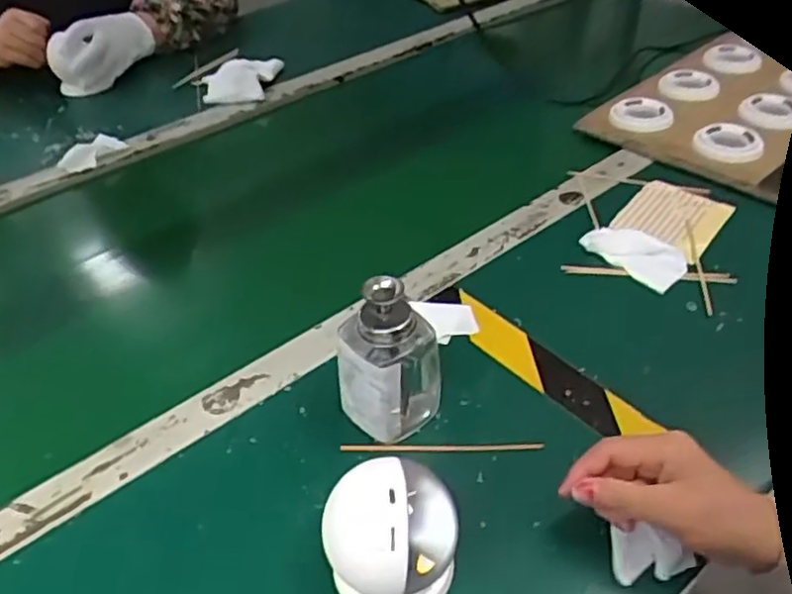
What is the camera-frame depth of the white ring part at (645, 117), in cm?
83.4
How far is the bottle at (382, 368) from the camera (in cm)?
48.4
